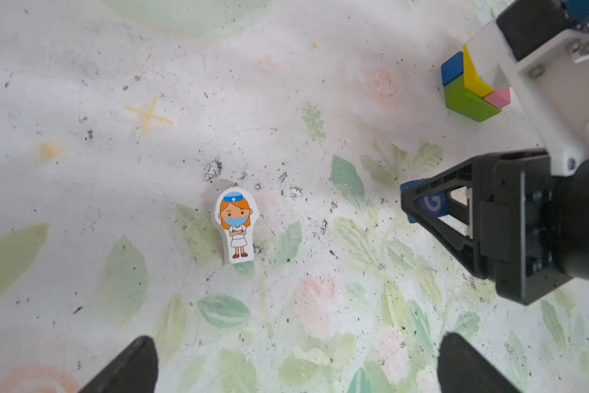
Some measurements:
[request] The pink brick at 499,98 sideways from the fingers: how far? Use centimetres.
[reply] 23.8 cm to the right to line up with the pink brick at 499,98.
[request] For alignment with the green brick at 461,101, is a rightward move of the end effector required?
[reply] Yes.
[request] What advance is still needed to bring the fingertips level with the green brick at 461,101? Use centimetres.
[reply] Around 31.2 cm to go.
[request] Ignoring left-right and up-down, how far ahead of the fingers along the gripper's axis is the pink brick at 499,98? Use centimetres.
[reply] 30.6 cm or so.
